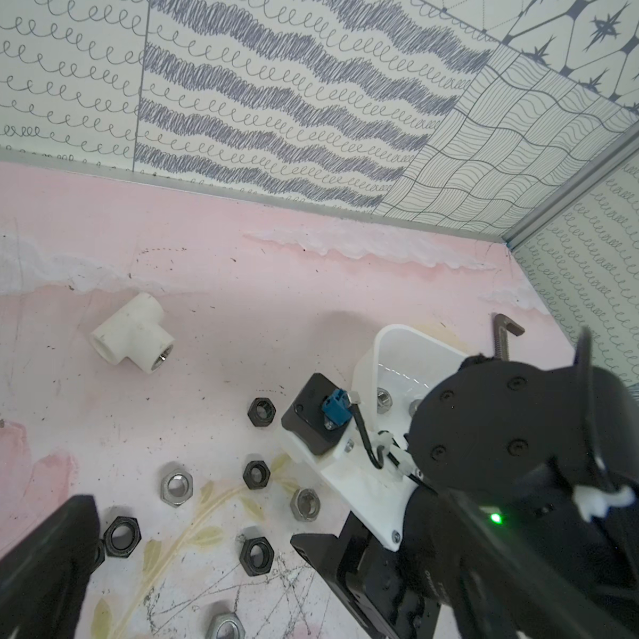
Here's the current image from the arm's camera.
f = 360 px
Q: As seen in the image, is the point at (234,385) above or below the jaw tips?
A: above
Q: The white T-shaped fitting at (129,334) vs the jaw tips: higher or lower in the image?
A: higher
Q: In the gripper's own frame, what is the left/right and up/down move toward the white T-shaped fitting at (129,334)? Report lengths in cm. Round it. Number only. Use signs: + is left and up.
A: (+12, -7)
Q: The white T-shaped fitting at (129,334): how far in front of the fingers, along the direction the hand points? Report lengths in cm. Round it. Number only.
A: 21
